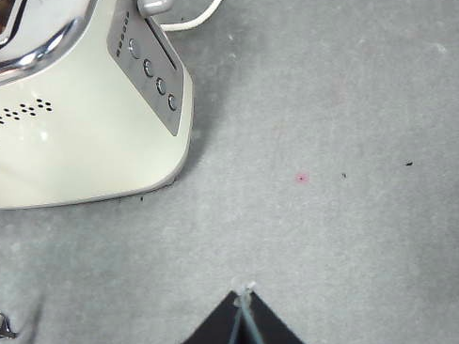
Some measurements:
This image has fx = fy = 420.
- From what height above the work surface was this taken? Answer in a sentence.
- The camera is 13.0 in above the work surface.
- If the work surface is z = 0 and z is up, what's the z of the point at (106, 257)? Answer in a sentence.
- The point at (106, 257) is 0.0 in above the work surface.
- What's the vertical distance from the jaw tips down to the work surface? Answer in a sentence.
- To bring its tips level with the work surface, the hand must descend 8.0 in.
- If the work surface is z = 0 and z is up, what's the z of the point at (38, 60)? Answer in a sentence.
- Relative to the work surface, the height of the point at (38, 60) is 7.0 in.
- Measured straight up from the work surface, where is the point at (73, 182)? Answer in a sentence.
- Relative to the work surface, the height of the point at (73, 182) is 2.3 in.
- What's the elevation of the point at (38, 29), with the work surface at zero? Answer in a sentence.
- Relative to the work surface, the height of the point at (38, 29) is 7.2 in.
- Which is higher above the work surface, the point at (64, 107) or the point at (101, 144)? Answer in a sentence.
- The one that's higher is the point at (64, 107).
